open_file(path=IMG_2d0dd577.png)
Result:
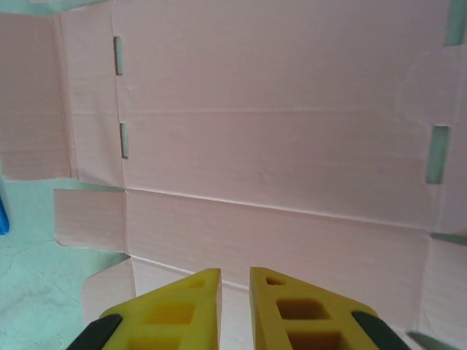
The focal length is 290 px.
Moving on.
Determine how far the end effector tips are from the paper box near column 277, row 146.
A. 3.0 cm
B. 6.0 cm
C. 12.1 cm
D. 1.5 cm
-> B.
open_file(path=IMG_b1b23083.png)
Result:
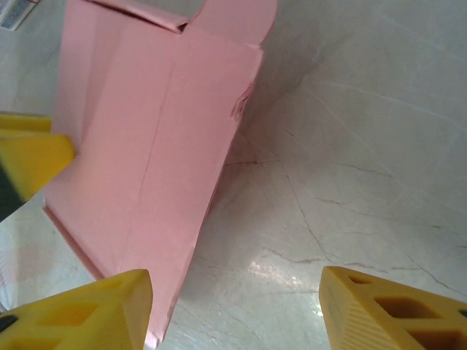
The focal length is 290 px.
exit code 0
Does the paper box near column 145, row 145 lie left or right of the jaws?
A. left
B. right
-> A.
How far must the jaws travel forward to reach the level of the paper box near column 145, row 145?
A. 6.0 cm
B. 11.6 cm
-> A.
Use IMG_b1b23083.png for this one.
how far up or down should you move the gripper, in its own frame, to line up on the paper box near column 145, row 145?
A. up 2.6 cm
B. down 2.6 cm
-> A.
